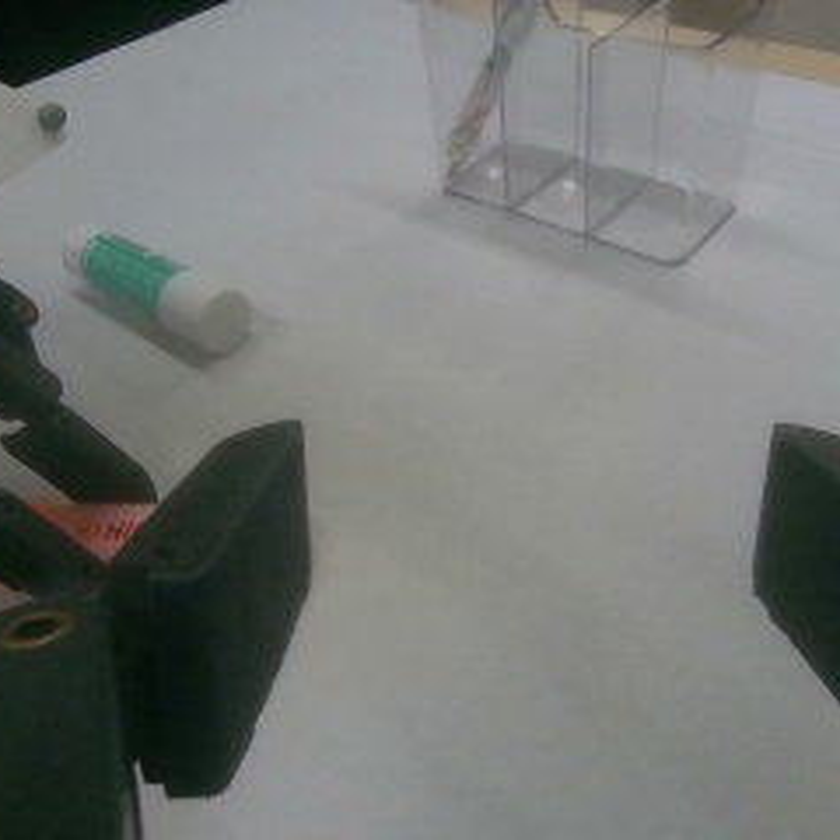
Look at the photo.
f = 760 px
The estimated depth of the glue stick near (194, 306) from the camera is 28.0 cm.
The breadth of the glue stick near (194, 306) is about 2.3 cm.
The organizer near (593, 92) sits 27.9 cm from the camera.
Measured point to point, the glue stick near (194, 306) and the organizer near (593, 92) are 16.6 cm apart.
